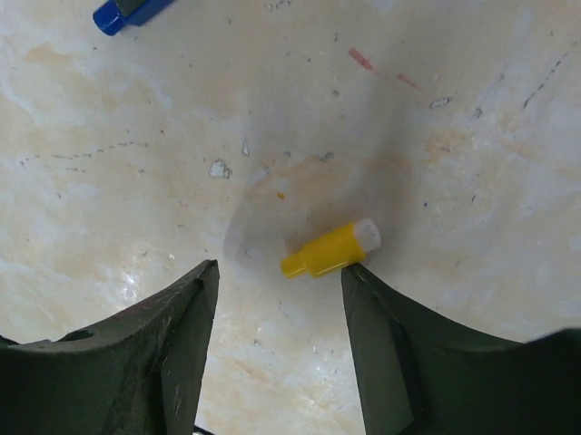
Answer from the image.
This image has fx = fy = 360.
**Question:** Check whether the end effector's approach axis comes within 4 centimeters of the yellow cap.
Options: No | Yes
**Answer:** Yes

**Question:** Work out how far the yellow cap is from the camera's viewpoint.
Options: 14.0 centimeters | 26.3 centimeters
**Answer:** 14.0 centimeters

